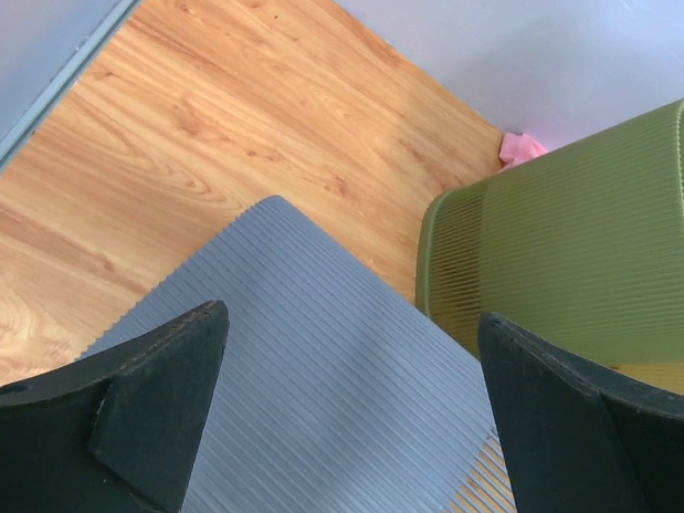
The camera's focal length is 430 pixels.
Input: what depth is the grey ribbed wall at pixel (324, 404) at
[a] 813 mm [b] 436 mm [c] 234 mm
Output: [c] 234 mm
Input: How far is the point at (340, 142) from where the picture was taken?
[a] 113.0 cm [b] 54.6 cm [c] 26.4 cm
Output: [b] 54.6 cm
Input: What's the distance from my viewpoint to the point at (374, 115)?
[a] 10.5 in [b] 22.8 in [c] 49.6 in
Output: [b] 22.8 in
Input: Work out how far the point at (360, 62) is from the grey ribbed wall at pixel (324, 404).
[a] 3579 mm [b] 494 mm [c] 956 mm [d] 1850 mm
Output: [b] 494 mm
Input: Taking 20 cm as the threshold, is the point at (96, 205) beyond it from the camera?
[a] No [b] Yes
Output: [b] Yes
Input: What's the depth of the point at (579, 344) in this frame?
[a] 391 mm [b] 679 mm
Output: [a] 391 mm
